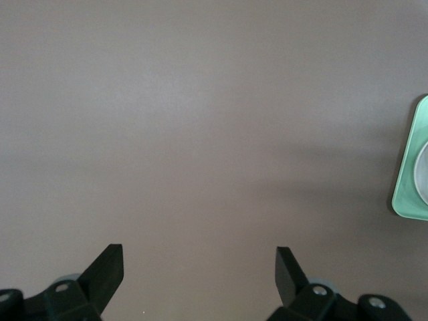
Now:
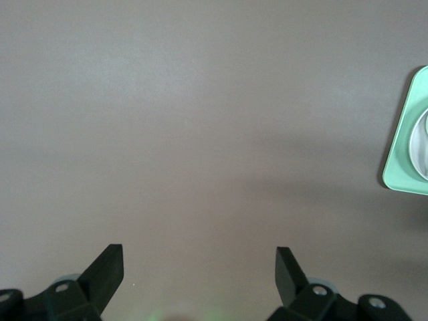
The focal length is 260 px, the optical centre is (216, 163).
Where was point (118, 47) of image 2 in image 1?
[129, 83]
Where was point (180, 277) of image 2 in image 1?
[189, 304]
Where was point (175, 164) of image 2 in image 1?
[183, 192]
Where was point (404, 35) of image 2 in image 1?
[405, 65]
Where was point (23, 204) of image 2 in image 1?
[38, 231]
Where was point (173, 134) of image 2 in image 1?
[181, 164]
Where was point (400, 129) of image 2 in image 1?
[407, 156]
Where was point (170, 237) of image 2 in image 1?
[178, 264]
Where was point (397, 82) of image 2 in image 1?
[401, 110]
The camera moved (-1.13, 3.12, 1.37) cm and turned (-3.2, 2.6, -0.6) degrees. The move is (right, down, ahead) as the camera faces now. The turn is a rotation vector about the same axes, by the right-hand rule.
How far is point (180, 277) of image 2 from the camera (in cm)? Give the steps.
Same point in image 1: (189, 304)
Lens distortion: small
Corrected for the turn = (189, 304) rotated by (3.2, -2.6, 0.6) degrees = (177, 286)
Shift in y = 286 - 277 = 9 px, too small to triangulate
Estimated depth ≈ 64.8 cm
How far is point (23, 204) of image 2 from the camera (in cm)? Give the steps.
Same point in image 1: (38, 231)
Lens distortion: small
Corrected for the turn = (38, 231) rotated by (3.2, -2.6, 0.6) degrees = (22, 216)
Shift in y = 216 - 204 = 12 px
Pixels from centre = 216 - 163 = 53 px
Depth = (focal length · move down - pixels from centre · move ahead) / shift = (260 · 3.12 - 53 · 1.37) / 12 = (811.2 - 72.61) / 12 = 738.59 / 12 = 61.5 cm
